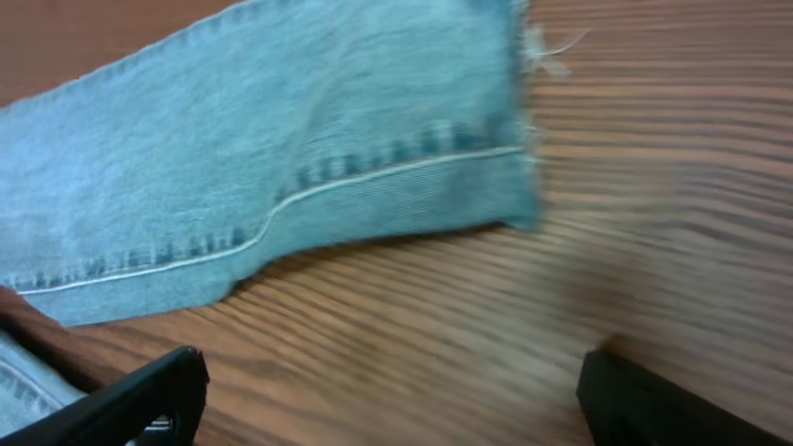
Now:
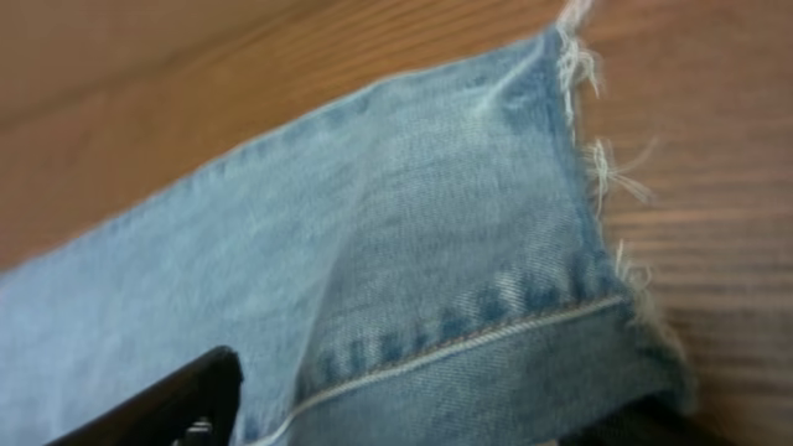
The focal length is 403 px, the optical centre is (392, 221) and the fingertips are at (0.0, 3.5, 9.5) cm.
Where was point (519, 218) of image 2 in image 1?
[461, 82]
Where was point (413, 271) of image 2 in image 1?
[375, 112]
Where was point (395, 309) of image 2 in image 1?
[359, 138]
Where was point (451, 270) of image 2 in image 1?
[405, 113]
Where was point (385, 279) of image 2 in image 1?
[353, 117]
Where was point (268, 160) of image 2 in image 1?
[261, 20]
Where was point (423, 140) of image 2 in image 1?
[399, 9]
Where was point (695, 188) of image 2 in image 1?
[598, 71]
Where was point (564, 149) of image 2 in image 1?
[504, 32]
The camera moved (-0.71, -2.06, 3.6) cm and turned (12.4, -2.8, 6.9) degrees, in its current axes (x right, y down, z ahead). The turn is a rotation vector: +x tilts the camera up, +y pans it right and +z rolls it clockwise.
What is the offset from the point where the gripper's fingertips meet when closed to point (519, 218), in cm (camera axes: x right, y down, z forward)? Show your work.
Same point in image 1: (461, 82)
Lens distortion: small
Corrected for the turn = (461, 82) rotated by (-12.4, 2.8, -6.9) degrees = (466, 165)
Disparity in x = 466 - 519 = -53 px
Pixels from centre = 466 - 392 = 74 px
Depth = (focal length * move right - pixels from centre * move ahead) / disparity = (403 * (-0.71) - 74 * 3.6) / (-53) = (-286.13 - 266.4) / (-53) = -552.53 / (-53) = 10.4 cm
Right of the camera = (x - centre x) * depth / focal length = (519 - 392) * 10.4 / 403 = 3.3 cm
Down from the camera = (y - centre y) * depth / focal length = (218 - 221) * 10.4 / 403 = -0.1 cm
Offset = (right, down, depth) - fingertips = (3.3, -0.1, 10.4) - (0.0, 3.5, 9.5) = (3.3, -3.6, 0.9) cm
If I closed now, would that point be between the fingertips? no
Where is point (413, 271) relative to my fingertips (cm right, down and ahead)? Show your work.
Same point in image 1: (375, 112)
Lens distortion: small
Corrected for the turn = (375, 112) rotated by (-12.4, 2.8, -6.9) degrees = (388, 203)
Disparity in y = 203 - 271 = -68 px
Pixels from centre = 203 - 221 = -18 px
Depth = (focal length * move down - pixels from centre * move ahead) / disparity = (403 * (-2.06) - (-18) * 3.6) / (-68) = (-830.18 - (-64.8)) / (-68) = -765.38 / (-68) = 11.3 cm
Right of the camera = (x - centre x) * depth / focal length = (413 - 392) * 11.3 / 403 = 0.6 cm
Down from the camera = (y - centre y) * depth / focal length = (271 - 221) * 11.3 / 403 = 1.4 cm
Offset = (right, down, depth) - fingertips = (0.6, 1.4, 11.3) - (0.0, 3.5, 9.5) = (0.6, -2.1, 1.8) cm
If I closed now, would that point be between the fingertips? no
